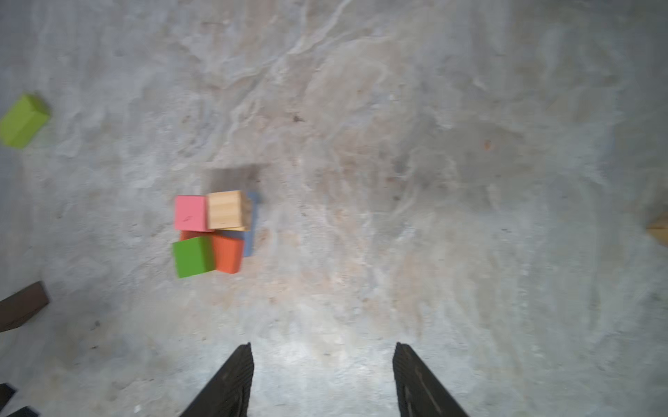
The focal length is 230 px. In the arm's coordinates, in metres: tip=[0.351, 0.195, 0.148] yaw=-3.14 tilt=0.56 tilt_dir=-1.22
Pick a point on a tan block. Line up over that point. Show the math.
Tan block: pixel (228, 209)
Where the gripper would land: (348, 288)
Offset right in the picture ≈ -0.097 m
Offset up in the picture ≈ 0.069 m
Picture right, in the arm's axes = (cos(yaw), sin(yaw)) = (cos(-3.14), sin(-3.14)) = (-1.000, -0.002)
Picture up, in the arm's axes = (-sin(yaw), cos(yaw)) = (0.002, -1.000)
Move = offset right * picture right + offset up * picture up = -0.097 * (-1.000, -0.002) + 0.069 * (0.002, -1.000) = (0.097, -0.069) m
New position = tip + move = (0.351, 0.195) + (0.097, -0.069) = (0.448, 0.126) m
Distance to move = sqrt(0.097^2 + (-0.069)^2) = 0.119 m
Already lined up (within 0.02 m)? 0.119 >= 0.02, so no
